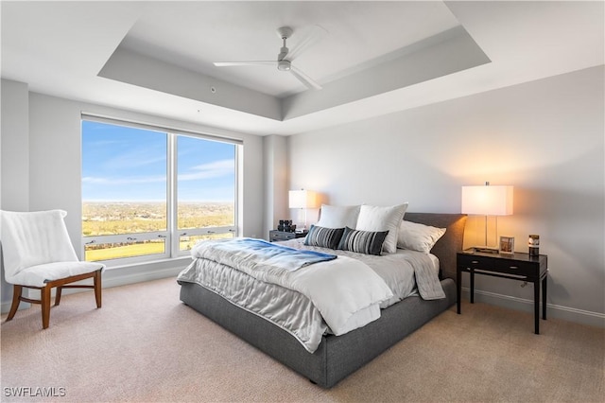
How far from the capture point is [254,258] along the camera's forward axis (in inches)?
102

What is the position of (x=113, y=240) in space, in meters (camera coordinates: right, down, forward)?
(-2.62, 0.54, 4.21)

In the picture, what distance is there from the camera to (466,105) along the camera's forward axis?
3545mm

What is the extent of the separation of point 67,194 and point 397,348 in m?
4.09

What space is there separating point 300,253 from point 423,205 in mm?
2051

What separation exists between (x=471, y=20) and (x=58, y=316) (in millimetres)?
4394

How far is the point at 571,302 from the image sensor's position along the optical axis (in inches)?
114

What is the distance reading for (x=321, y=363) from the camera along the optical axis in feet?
6.14

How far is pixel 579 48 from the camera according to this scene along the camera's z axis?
95.7 inches

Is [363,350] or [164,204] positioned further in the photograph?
[164,204]

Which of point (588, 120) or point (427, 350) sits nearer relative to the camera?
point (427, 350)

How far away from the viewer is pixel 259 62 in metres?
2.69

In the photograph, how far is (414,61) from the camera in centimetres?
316

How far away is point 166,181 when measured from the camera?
15.5 ft

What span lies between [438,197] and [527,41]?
1885mm

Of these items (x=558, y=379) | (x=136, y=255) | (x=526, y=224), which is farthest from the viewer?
(x=136, y=255)

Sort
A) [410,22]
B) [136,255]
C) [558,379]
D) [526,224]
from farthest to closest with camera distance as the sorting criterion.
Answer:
[136,255], [526,224], [410,22], [558,379]

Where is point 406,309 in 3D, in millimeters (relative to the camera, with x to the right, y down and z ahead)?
(869, 908, 2547)

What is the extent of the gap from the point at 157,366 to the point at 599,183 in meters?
3.99

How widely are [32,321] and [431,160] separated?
4619 mm

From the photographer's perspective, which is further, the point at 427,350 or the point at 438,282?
the point at 438,282

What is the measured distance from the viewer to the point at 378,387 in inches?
74.5

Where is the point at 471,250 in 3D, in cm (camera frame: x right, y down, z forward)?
(184, 53, 330)
